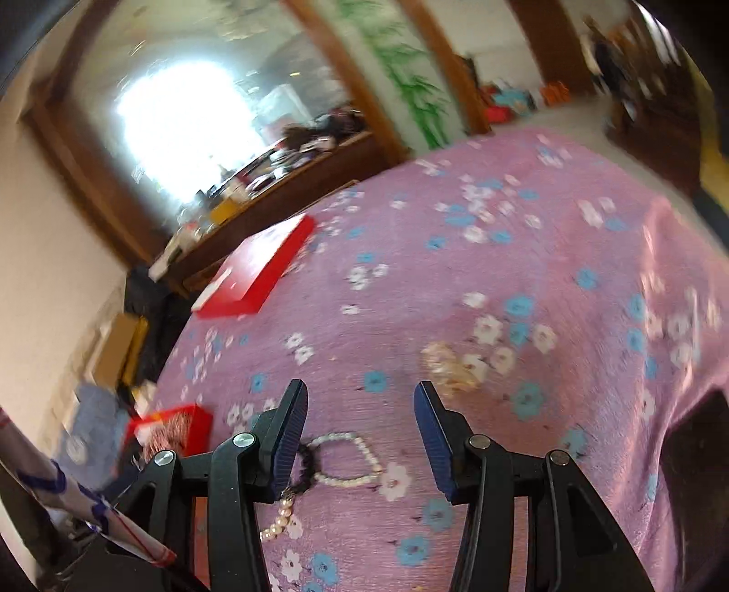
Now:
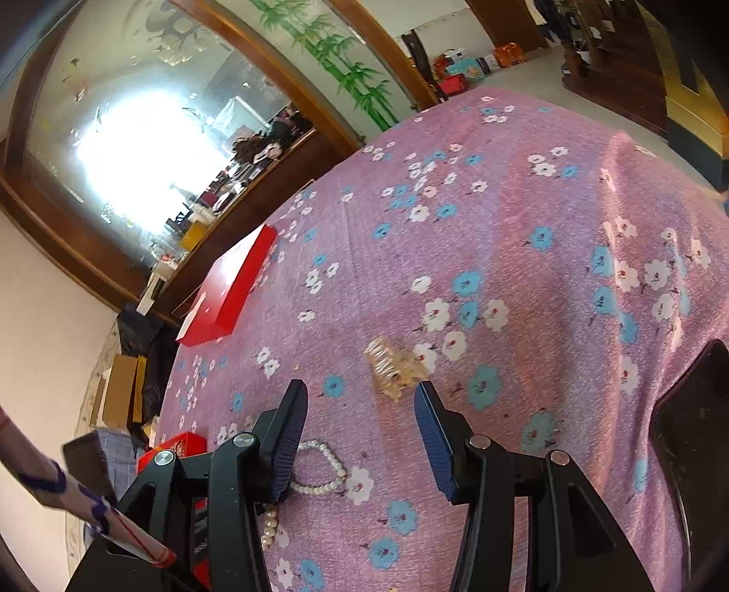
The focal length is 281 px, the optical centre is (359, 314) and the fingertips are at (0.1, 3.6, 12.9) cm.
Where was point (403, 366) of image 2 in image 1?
[455, 371]
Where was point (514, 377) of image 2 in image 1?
[555, 395]
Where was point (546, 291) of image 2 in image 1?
[588, 325]
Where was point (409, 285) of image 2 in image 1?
[461, 298]
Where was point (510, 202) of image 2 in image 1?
[561, 241]
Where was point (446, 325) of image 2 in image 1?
[496, 341]
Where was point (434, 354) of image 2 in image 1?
[484, 365]
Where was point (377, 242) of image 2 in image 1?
[429, 253]
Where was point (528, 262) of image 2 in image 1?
[573, 297]
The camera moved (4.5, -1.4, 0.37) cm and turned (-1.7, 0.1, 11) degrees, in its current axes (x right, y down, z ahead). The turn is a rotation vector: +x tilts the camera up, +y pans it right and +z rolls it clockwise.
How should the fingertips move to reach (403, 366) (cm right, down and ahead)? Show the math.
In image 1: (455, 371)
Lens distortion: small
With the camera's turn undone = (455, 371) rotated by (1.7, -0.1, -11) degrees = (462, 343)
Shift in x = 462 - 403 = 59 px
Pixels from centre = 462 - 359 = 103 px
Depth = (focal length * move right - pixels from centre * move ahead) / shift = (281 * 4.5 - 103 * 0.37) / 59 = (1264.5 - 38.11) / 59 = 1226.39 / 59 = 20.8 cm
Right of the camera = (x - centre x) * depth / focal length = (403 - 359) * 20.8 / 281 = 3.3 cm
Down from the camera = (y - centre y) * depth / focal length = (366 - 314) * 20.8 / 281 = 3.8 cm
Offset = (right, down, depth) - fingertips = (3.3, 3.8, 20.8) - (0.1, 3.6, 12.9) = (3.2, 0.2, 7.9) cm
Between the fingers? no
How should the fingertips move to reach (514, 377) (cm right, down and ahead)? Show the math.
In image 1: (555, 395)
Lens distortion: too large to triangulate
Depth by eye: about 14.4 cm
Right of the camera: about 9.1 cm
Down from the camera: about 3.7 cm
Offset = (right, down, depth) - fingertips = (9.1, 3.7, 14.4) - (0.1, 3.6, 12.9) = (9.0, 0.1, 1.5) cm
Between the fingers? no
